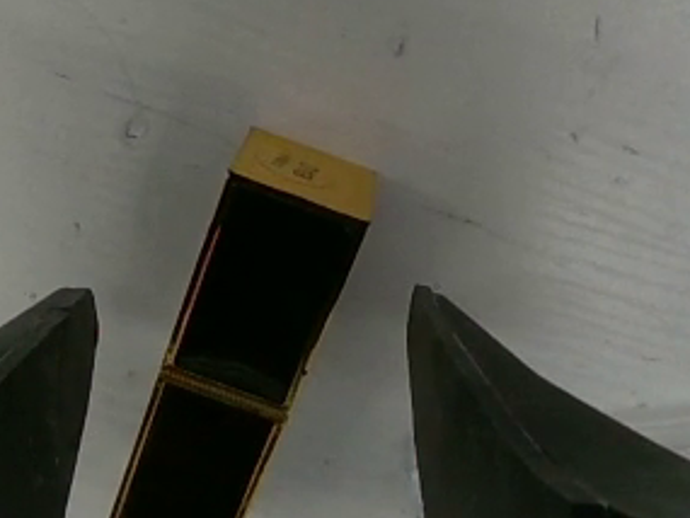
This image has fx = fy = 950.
Question: distance from the point at x=6, y=463 to the black-gold lipstick located at x=240, y=352? I need it in inches. Format: JSON
Answer: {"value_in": 2.1}

Question: From where this photo was taken, how far away is the black-gold lipstick located at x=240, y=352? I need it in inches. Format: JSON
Answer: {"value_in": 5.9}

Question: Distance from the point at x=405, y=42 to the point at x=177, y=144? I need it in inches. Format: JSON
Answer: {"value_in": 1.7}

Question: What's the camera depth reading for the point at x=245, y=146? I need it in inches. Format: JSON
Answer: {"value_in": 5.9}

Question: How distant is the point at x=642, y=39 from the point at x=245, y=146? I need it in inches. Format: JSON
Answer: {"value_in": 2.5}

Question: When you look at this picture and think about how far things are from the camera, which would you say is nearer, the point at x=642, y=39 or the point at x=6, y=463? Format: JSON
Answer: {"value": "point at x=6, y=463"}

Question: i need the depth for the point at x=90, y=490
I need it in inches. Format: JSON
Answer: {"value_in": 7.6}

